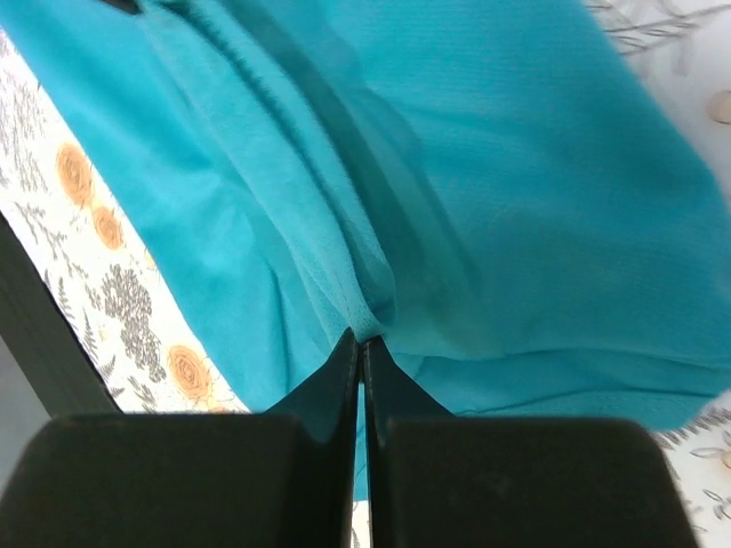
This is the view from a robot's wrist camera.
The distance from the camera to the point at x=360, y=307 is 5.7 inches.
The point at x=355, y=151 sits 6.3 inches from the camera.
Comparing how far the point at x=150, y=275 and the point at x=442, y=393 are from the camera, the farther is the point at x=150, y=275.
